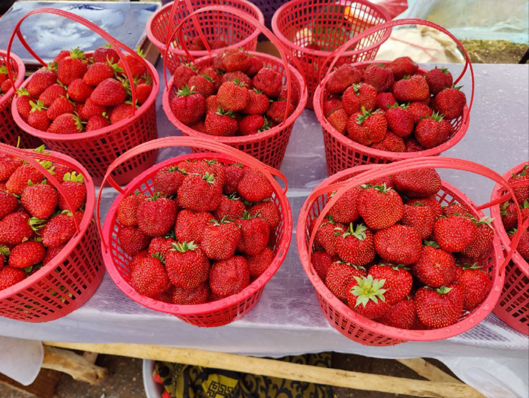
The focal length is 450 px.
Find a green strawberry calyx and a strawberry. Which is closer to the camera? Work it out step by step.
Green strawberry calyx: pixel (368, 290), depth ~ 37.3 cm
Strawberry: pixel (418, 182), depth ~ 43.7 cm
Depths: 37.3 < 43.7
Closer to the camera: green strawberry calyx
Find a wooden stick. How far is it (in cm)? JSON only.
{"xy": [279, 368], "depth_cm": 55.5}
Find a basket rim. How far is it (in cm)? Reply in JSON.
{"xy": [392, 330], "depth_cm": 37.7}
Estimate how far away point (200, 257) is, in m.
0.40
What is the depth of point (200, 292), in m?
0.41
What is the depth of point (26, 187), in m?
0.45
